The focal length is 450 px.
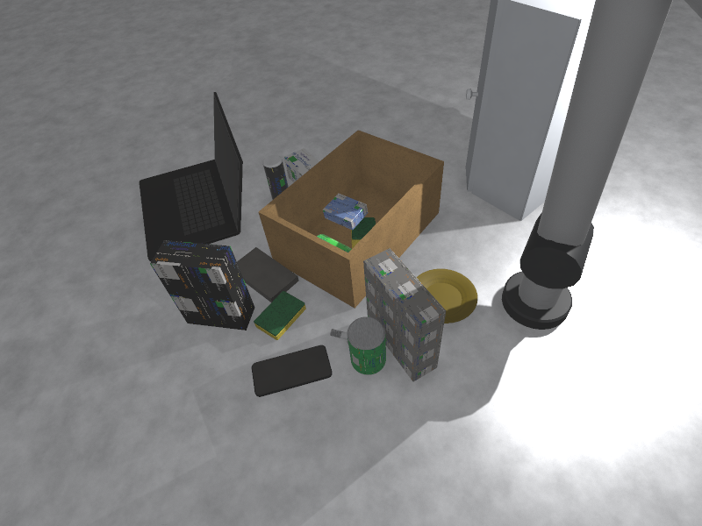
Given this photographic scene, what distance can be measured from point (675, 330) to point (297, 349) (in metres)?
0.796

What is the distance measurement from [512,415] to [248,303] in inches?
23.40

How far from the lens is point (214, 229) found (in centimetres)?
122.5

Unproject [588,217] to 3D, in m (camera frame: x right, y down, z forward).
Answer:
(0.402, -0.077, 0.766)

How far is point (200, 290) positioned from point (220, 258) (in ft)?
0.321

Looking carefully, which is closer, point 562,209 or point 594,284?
point 562,209

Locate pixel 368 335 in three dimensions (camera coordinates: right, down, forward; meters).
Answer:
(0.034, 0.138, 0.861)

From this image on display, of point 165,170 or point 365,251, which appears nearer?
point 365,251

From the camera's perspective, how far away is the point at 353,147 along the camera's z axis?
47.22 inches

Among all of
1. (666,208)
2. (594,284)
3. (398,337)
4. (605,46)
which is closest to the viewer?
(605,46)

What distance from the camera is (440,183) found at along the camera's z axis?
113.6cm

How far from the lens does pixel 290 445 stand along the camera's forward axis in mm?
845

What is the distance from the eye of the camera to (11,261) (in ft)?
3.986

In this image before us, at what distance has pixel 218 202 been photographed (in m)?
1.296

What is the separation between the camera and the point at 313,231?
3.959 feet

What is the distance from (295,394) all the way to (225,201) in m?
0.640

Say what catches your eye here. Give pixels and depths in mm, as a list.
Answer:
- phone (290, 370): 937 mm
- laptop (196, 195): 1322 mm
- can (275, 174): 1212 mm
- box (204, 283): 901 mm

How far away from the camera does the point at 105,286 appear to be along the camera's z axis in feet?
3.722
